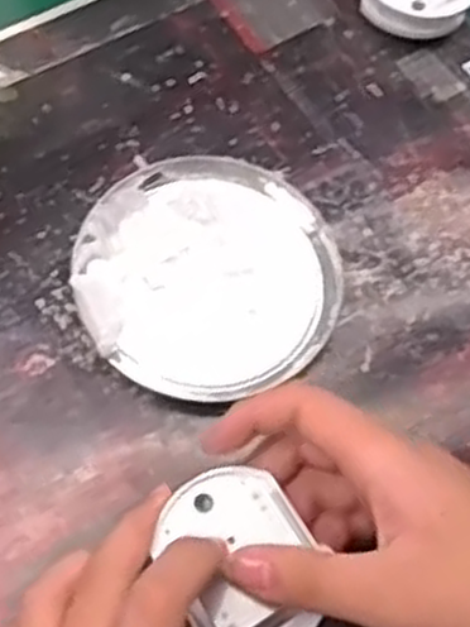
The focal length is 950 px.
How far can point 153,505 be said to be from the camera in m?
0.384

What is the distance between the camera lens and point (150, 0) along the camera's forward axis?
54.6 centimetres

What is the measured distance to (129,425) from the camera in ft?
1.464

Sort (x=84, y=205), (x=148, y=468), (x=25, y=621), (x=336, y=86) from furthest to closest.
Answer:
(x=336, y=86)
(x=84, y=205)
(x=148, y=468)
(x=25, y=621)

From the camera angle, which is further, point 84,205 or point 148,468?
point 84,205

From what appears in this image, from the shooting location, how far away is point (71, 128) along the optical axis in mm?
507

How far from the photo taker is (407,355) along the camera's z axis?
0.477 metres

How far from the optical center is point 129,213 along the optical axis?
48.4 cm

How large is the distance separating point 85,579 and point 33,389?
114 millimetres

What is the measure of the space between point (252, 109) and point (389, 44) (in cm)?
9.5

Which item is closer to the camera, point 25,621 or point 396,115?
point 25,621

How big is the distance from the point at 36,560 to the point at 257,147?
0.241m

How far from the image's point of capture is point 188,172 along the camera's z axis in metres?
0.496

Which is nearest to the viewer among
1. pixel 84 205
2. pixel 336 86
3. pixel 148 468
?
pixel 148 468

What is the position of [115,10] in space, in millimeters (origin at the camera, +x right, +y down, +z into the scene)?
(-69, -177, 541)

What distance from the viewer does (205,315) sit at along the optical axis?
18.47 inches

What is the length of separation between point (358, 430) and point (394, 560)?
0.048 m

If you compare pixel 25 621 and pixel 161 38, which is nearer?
pixel 25 621

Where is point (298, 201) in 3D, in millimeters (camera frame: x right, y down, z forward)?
(32, -58, 494)

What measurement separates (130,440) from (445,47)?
0.966ft

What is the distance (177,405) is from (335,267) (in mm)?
108

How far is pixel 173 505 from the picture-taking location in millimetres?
388

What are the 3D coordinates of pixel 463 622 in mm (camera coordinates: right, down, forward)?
(76, 104, 346)
